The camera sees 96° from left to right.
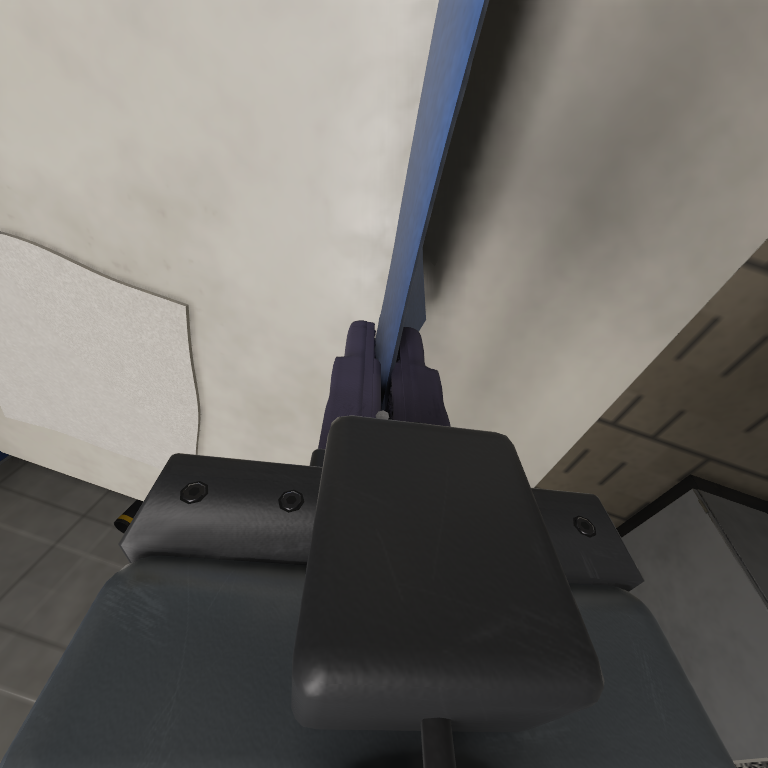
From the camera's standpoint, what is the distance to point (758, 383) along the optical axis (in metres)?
1.080

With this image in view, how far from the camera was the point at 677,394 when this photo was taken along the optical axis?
3.789 ft

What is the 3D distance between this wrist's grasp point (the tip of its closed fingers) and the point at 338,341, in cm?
17.1

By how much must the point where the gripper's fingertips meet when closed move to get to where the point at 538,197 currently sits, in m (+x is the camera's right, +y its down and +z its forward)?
(0.102, -0.106, 0.068)

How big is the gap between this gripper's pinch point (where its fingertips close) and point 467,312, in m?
0.147

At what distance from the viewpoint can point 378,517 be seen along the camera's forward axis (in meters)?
0.043

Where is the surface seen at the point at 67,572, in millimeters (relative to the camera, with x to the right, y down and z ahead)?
(-1832, 1091, 2006)

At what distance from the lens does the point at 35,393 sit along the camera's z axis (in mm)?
463

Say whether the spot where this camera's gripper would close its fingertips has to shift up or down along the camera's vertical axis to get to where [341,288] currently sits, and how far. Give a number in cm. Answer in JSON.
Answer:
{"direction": "up", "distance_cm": 6.5}

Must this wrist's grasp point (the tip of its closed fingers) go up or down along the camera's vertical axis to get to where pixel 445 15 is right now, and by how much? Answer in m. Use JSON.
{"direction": "up", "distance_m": 0.075}

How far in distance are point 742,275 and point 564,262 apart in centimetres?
108.9

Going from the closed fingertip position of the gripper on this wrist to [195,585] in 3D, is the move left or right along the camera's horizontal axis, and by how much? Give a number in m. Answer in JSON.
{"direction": "left", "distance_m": 0.027}

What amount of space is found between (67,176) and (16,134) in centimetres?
4.1

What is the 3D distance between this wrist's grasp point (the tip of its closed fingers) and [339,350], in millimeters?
176

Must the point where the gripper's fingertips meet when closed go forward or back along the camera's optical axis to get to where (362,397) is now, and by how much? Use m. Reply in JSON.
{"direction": "back", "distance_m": 0.050}

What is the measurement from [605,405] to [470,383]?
0.117m

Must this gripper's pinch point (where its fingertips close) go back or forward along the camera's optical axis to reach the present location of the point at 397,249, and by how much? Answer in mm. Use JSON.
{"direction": "back", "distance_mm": 38}

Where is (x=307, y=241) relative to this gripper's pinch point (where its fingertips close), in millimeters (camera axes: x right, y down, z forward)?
(-59, -97, 116)

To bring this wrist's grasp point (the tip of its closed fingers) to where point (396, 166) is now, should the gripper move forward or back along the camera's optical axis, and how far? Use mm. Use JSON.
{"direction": "forward", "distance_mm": 74}

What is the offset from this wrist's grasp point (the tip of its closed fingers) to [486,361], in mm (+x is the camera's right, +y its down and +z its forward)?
(91, -4, 145)
